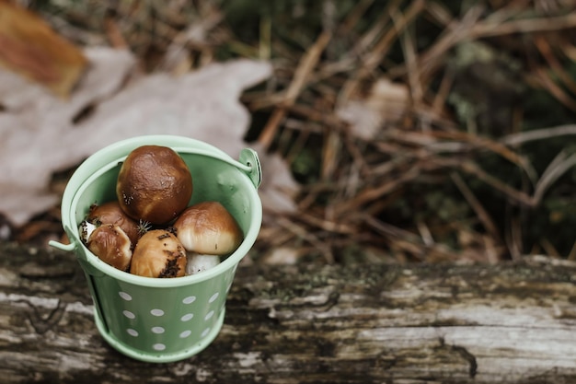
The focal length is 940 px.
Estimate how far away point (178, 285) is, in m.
0.304
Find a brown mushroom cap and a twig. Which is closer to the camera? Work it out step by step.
Brown mushroom cap: pixel (154, 184), depth ≈ 31.8 cm
Twig: pixel (294, 87), depth ≈ 51.4 cm
Comparison: 31.8 < 51.4
Closer: brown mushroom cap
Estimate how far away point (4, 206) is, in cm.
42.8
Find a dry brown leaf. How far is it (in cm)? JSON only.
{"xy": [375, 109], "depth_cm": 51.9}
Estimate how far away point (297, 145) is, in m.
0.501
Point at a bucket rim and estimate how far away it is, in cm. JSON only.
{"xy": [99, 169], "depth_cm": 33.1}
